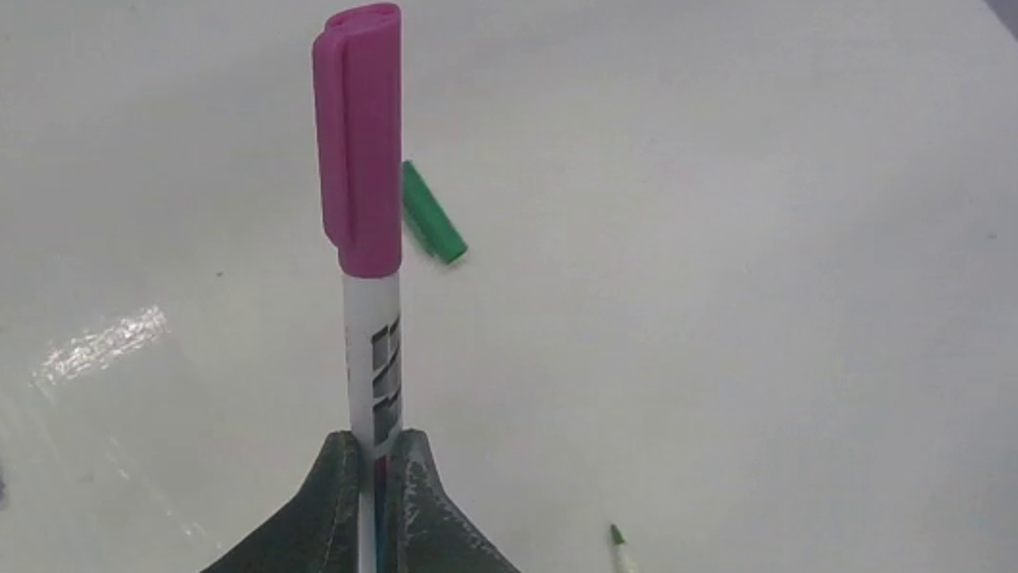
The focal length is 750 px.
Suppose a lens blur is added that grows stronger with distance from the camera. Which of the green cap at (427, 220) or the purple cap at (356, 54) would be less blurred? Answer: The purple cap
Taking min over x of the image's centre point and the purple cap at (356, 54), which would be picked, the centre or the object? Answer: The object
